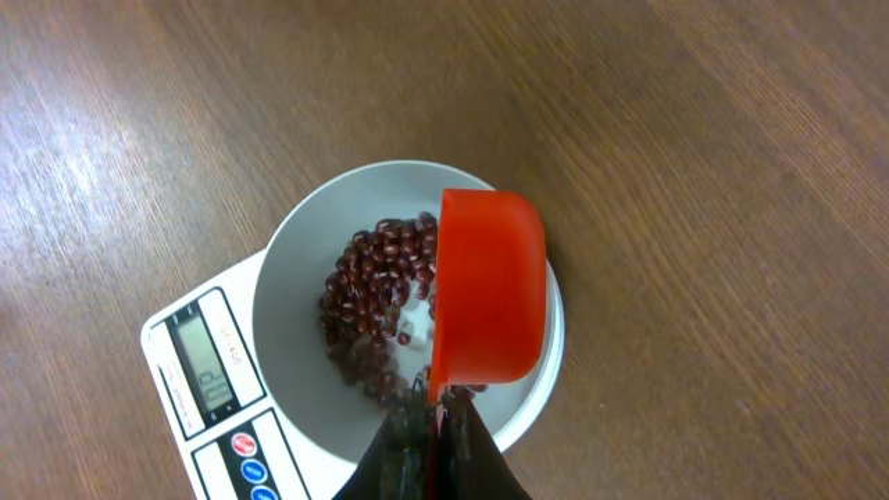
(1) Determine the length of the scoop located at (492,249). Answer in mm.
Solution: 51
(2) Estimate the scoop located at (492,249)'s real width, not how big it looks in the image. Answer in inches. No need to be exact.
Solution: 1
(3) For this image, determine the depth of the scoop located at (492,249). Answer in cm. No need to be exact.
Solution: 11
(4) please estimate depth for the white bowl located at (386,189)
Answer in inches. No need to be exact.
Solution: 8
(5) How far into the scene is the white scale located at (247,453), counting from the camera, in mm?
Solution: 234
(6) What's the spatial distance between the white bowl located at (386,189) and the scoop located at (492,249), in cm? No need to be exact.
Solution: 10
